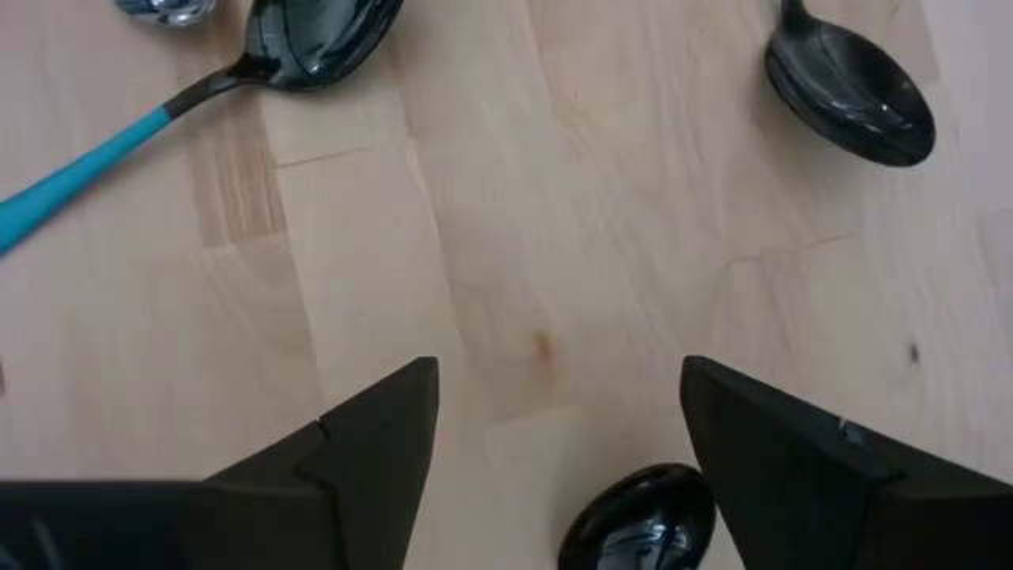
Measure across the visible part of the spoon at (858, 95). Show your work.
True size ≈ 5.8 cm
Edges: (769, 42), (935, 141)
Size in the image = √((935 - 769)² + (141 - 42)²) = 193 px
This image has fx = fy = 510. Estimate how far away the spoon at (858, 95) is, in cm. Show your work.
Distance = focal length × true size / size in the image = 510 × 5.8 / 193 = 15.3 cm
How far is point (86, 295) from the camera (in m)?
0.16
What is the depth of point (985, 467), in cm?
17.1
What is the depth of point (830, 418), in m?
0.07
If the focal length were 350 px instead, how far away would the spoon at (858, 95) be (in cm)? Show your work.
Distance = focal length × true size / size in the image = 350 × 5.8 / 193 = 10.5 cm
